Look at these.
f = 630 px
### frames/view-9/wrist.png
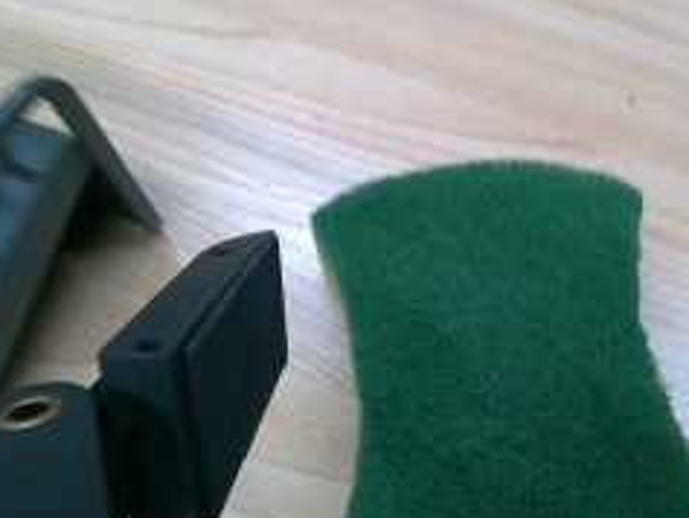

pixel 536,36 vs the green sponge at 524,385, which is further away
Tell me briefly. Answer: Farther: pixel 536,36
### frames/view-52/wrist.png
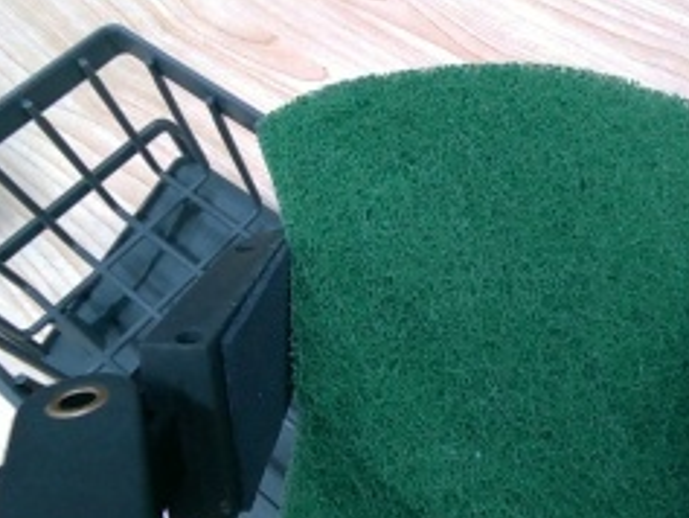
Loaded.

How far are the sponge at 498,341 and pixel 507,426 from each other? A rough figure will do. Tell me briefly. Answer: It's about 1 cm.
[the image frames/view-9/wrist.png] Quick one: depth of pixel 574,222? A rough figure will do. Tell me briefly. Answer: Around 14 cm.
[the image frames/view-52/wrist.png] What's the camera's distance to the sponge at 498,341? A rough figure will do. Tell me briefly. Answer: That's 8 cm.
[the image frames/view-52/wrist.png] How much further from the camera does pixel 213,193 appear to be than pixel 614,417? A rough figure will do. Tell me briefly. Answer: It's 17 cm deeper.
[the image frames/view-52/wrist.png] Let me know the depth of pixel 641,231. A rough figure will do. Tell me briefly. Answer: Approximately 8 cm.
